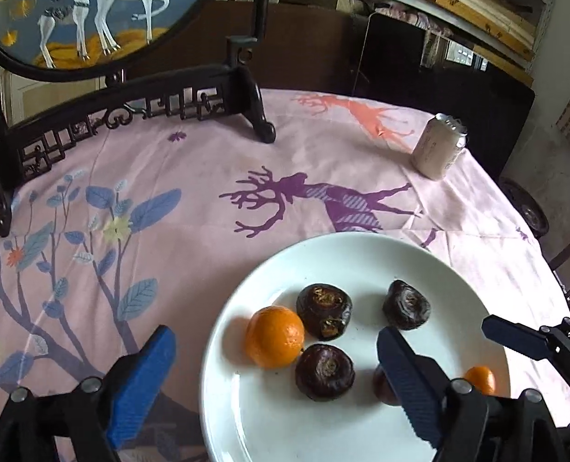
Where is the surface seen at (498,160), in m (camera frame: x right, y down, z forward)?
(1.107, -0.387, 1.133)

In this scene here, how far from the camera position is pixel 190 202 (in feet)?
0.895

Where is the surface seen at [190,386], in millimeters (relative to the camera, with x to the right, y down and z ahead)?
(-65, 107, 167)

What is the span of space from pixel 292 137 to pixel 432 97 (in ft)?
6.693

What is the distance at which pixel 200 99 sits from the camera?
355 mm

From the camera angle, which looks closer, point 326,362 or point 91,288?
point 326,362

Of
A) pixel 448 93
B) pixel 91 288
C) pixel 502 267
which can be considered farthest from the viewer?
pixel 448 93

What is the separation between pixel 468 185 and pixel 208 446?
0.486 m

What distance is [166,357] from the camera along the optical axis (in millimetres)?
100

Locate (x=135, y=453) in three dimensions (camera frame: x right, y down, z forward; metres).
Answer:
(-0.100, 0.148, 0.126)

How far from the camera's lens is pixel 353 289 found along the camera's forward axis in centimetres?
23.0

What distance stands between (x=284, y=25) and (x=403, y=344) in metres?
1.024

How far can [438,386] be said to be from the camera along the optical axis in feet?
0.226

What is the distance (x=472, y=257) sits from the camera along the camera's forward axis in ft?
0.941

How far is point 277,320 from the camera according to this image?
166 millimetres

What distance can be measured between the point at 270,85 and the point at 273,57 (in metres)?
0.110

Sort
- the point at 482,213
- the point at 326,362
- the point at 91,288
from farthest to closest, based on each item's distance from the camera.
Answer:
the point at 482,213 > the point at 91,288 > the point at 326,362

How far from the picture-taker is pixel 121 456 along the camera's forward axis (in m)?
0.121

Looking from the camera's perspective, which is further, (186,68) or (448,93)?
(448,93)

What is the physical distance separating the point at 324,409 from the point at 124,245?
216mm

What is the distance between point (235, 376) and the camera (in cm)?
16.3

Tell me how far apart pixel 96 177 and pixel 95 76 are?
124mm

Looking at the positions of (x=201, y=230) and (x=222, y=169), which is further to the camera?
(x=222, y=169)
